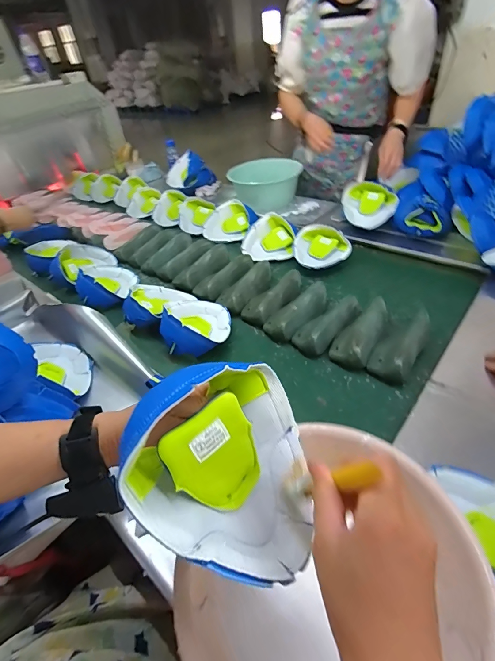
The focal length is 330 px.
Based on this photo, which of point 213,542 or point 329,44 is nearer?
point 213,542

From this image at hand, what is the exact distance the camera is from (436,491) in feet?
1.259

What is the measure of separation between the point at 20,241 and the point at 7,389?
3.759 ft

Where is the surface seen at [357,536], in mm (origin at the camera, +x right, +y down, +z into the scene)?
(69, 128, 208)

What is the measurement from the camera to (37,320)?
3.018 ft

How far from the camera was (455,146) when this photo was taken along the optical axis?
3.783ft

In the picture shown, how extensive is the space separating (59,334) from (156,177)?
1458 mm

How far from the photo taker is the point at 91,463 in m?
0.337

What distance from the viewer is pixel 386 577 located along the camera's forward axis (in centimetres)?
19.2

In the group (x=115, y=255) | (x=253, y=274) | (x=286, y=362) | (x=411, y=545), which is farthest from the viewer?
(x=115, y=255)

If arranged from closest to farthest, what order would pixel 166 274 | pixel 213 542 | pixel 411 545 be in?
pixel 411 545, pixel 213 542, pixel 166 274

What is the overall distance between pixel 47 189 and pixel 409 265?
194.3 centimetres

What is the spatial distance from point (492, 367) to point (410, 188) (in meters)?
0.764

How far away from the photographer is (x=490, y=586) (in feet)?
1.023

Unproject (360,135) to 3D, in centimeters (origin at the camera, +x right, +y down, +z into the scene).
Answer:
(44.5, -76.6, 131.4)

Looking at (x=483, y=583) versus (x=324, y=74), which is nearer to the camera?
(x=483, y=583)

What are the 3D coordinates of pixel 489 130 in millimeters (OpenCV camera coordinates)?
(741, -611, 1023)

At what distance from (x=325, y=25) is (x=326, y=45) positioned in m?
0.054

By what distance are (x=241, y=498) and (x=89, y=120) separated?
239.8cm

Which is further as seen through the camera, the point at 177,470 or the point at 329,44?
the point at 329,44

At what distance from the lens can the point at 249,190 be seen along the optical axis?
1.390 metres

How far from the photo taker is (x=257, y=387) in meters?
0.343

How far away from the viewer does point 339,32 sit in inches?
42.54
